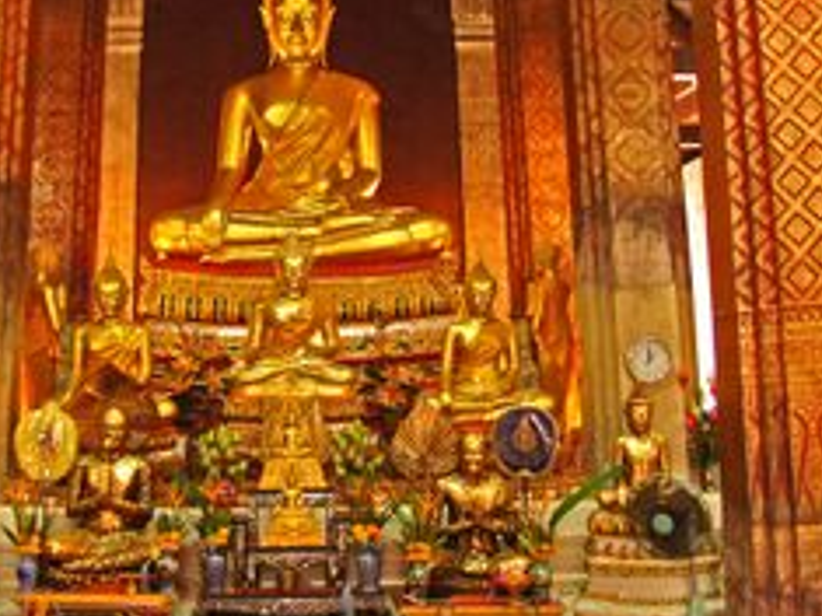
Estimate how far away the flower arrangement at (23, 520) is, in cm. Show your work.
Opposite edges: (26, 495), (26, 552)
True size ≈ 27.6 cm
Size in pixels = 552 - 495 = 57 px
Focal length ≈ 1340 px
Distance from the camera = focal length · true size / size in pixels = 1340 · 27.6 / 57 = 648.8 cm
